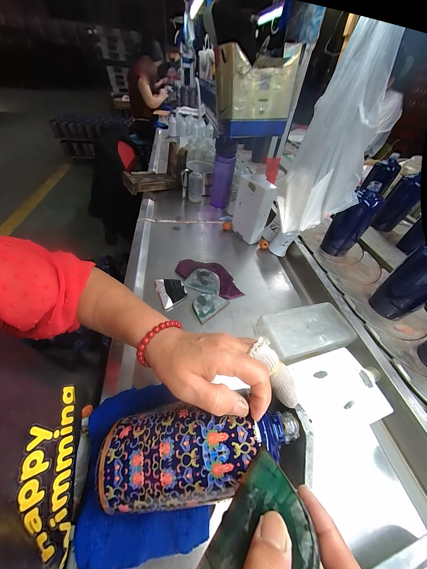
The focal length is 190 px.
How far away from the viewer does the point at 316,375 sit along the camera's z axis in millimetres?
311

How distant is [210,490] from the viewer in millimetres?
161

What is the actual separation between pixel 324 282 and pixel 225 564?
476mm

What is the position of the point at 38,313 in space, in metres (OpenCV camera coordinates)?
(-0.198, 0.032, 0.219)

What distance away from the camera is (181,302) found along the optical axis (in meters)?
0.434

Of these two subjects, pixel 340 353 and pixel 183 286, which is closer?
pixel 340 353

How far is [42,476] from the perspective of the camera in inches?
6.65

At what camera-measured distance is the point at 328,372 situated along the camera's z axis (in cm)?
31.7

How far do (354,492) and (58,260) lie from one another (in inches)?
18.13

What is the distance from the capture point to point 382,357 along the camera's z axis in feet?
1.163

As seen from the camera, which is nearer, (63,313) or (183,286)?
(63,313)

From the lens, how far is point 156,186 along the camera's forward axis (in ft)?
2.536

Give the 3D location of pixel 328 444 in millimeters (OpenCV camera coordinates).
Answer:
(151, 210, 255)

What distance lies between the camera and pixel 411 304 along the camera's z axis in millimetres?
401

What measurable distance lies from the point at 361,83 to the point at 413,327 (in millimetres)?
462

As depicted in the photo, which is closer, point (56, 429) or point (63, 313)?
point (56, 429)

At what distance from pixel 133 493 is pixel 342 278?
0.569 meters

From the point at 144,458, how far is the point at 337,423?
25.7cm

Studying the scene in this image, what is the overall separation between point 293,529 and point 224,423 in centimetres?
7.4

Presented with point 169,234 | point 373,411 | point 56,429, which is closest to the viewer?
point 56,429

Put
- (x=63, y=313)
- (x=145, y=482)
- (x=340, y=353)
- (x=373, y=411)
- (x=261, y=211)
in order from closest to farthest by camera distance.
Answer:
(x=145, y=482), (x=63, y=313), (x=373, y=411), (x=340, y=353), (x=261, y=211)

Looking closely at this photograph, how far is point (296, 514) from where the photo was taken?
4.93 inches

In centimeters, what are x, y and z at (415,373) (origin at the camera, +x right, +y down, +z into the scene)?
(36.7, 16.2, 35.2)
